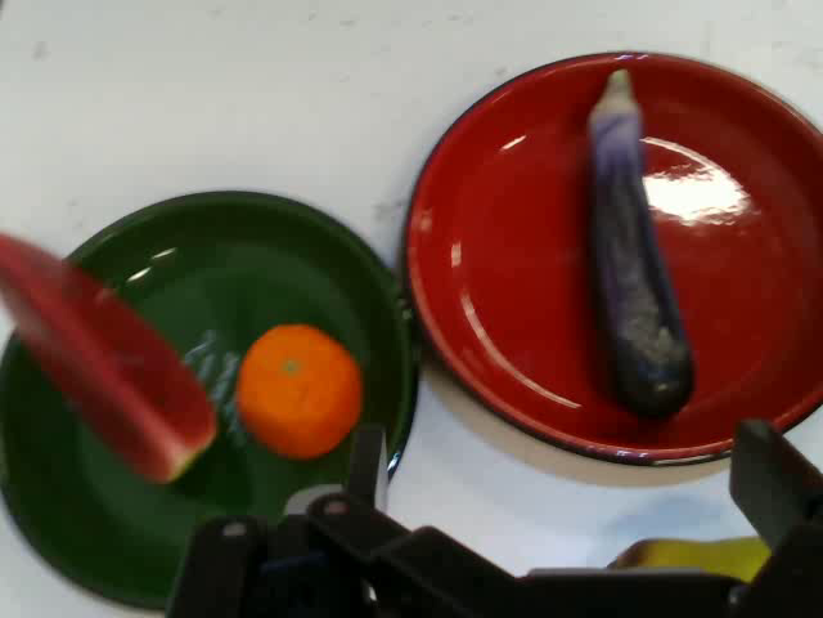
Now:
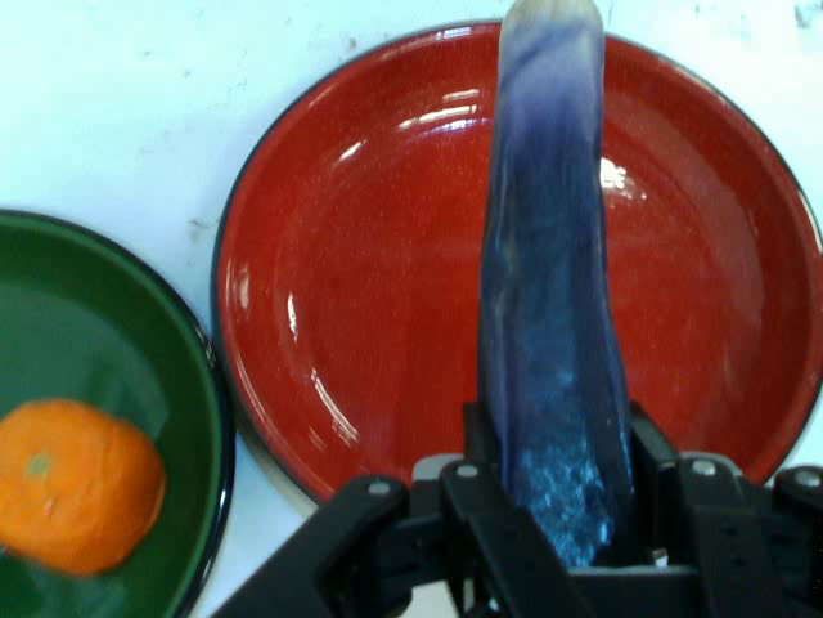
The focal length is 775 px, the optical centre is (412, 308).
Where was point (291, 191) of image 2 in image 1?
[458, 183]
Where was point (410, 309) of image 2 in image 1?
[549, 275]
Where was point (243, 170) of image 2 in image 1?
[427, 165]
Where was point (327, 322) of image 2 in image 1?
[484, 283]
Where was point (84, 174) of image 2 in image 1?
[298, 170]
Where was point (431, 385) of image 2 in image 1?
[565, 332]
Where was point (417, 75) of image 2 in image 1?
[558, 95]
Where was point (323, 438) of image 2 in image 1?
[483, 367]
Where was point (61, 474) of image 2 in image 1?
[306, 374]
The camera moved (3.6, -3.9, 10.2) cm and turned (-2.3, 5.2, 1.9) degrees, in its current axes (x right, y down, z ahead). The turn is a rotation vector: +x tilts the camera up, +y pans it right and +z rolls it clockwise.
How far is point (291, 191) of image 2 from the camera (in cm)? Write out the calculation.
Same point in image 1: (458, 183)
Lens distortion: small
With the camera's turn undone = (458, 183) rotated by (2.3, -5.2, -1.9) degrees = (383, 151)
Parallax in x = 383 − 291 = 92 px
Pixels from centre = 383 − 412 = -29 px
Depth = (focal length × move right − pixels from centre × move ahead) / parallax = (775 × 3.6 − (-29) × 10.2) / 92 = (2790 − (-295.8)) / 92 = 3085.8 / 92 = 33.5 cm
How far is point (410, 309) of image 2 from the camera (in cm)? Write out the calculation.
Same point in image 1: (549, 275)
Lens distortion: small
With the camera's turn undone = (549, 275) rotated by (2.3, -5.2, -1.9) degrees = (476, 241)
Parallax in y = 241 − 309 = -68 px
Pixels from centre = 241 − 308 = -67 px
Depth = (focal length × move down − pixels from centre × move ahead) / parallax = (775 × (-3.9) − (-67) × 10.2) / (-68) = (-3022.5 − (-683.4)) / (-68) = -2339.1 / (-68) = 34.4 cm
